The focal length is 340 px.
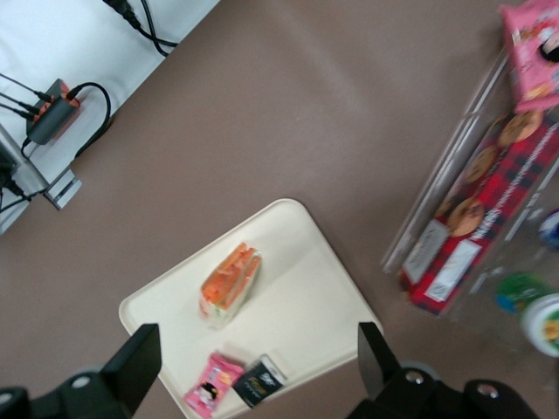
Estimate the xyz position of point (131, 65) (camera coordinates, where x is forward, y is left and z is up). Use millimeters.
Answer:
(517, 235, 223)

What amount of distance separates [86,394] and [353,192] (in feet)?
1.401

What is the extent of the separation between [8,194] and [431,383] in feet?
2.395

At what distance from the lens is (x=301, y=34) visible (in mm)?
460

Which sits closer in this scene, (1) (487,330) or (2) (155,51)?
(1) (487,330)

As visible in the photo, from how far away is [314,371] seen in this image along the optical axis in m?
0.534

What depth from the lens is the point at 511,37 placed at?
14.24 inches

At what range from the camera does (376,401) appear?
79 millimetres

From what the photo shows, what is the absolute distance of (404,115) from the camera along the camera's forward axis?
0.452 meters

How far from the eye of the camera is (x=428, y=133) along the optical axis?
1.478ft

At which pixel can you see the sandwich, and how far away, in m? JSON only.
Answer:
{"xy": [228, 283], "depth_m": 0.453}

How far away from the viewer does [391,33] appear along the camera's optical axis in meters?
0.439

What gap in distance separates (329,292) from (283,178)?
186 millimetres

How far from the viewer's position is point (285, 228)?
1.659 ft

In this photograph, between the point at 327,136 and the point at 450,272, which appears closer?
the point at 450,272

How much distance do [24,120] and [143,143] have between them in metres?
0.229

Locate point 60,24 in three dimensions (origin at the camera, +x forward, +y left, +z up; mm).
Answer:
(525, 350, 292)

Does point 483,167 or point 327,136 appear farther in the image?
point 327,136
